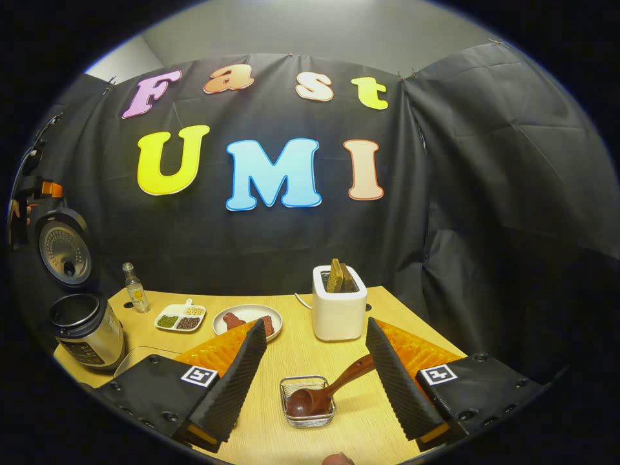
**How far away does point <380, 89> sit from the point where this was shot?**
Roughly 806 millimetres.

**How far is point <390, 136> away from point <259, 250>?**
The distance is about 832 millimetres.

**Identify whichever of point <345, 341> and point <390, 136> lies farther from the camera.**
Point <390, 136> sits farther back.

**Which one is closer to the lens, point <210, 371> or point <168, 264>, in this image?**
The closer one is point <210, 371>.

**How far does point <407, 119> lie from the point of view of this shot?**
819 millimetres or so.

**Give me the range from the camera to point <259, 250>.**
It's 783 millimetres away.

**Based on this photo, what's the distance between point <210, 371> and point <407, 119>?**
About 1179 millimetres apart.

